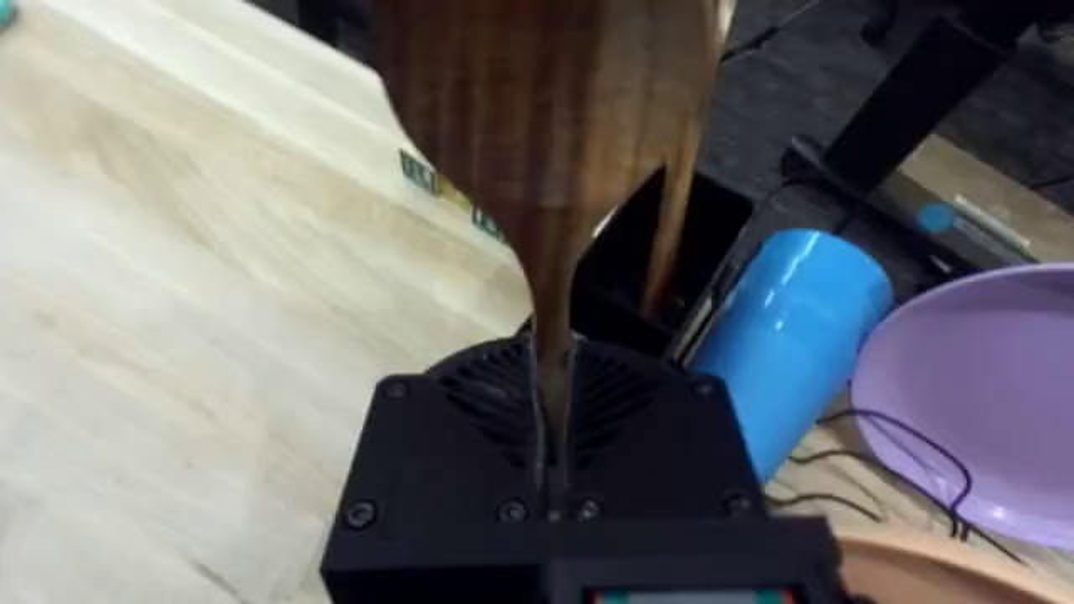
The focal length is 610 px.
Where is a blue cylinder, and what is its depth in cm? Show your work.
Position in the image: (789, 343)
Edge pixels: (719, 308), (844, 386)
Apparent size = sqrt((844 - 719)^2 + (386 - 308)^2) = 147 px
Actual size: about 7.2 cm
Depth = focal length * actual size / apparent size = 610 * 7.2 / 147 = 29.9 cm
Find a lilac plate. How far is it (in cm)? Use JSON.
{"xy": [982, 403], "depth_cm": 31.8}
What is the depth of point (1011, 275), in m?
0.26
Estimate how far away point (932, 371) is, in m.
0.32
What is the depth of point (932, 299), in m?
0.28
